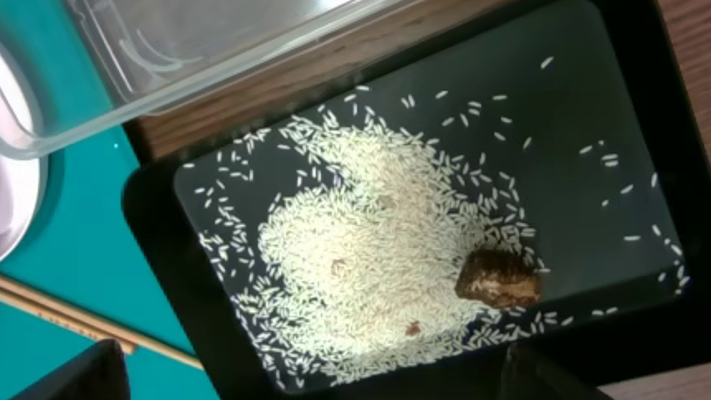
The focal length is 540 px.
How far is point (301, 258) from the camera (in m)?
0.32
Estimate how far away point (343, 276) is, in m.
0.32
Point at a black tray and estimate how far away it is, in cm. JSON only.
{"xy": [688, 177], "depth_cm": 24.2}
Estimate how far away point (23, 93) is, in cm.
32.1
